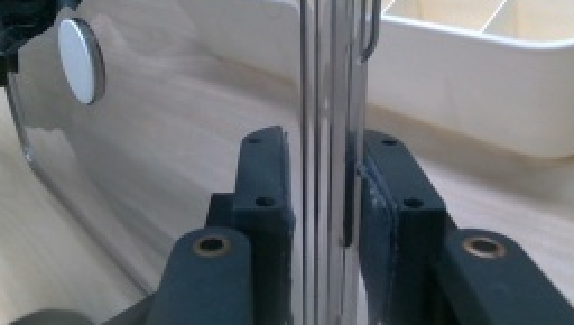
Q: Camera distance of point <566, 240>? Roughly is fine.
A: Somewhere near 0.20 meters.
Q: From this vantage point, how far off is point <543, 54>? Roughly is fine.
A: Approximately 0.17 meters.
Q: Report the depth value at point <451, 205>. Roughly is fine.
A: 0.23 meters from the camera.
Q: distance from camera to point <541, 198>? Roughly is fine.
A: 0.22 meters or so.
